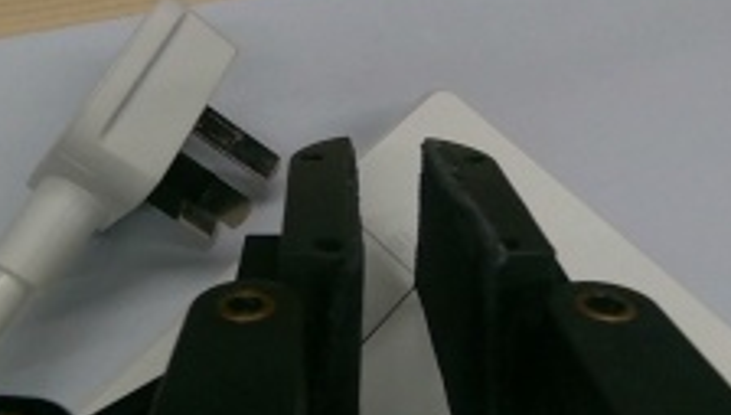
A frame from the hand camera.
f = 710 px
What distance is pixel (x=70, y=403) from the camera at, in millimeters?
120 mm

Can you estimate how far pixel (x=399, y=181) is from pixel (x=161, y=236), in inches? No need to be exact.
2 in

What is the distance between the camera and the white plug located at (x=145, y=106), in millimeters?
108 mm

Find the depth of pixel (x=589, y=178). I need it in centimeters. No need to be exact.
16 cm

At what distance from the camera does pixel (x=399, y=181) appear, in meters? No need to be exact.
0.12 m

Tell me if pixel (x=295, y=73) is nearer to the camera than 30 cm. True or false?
true

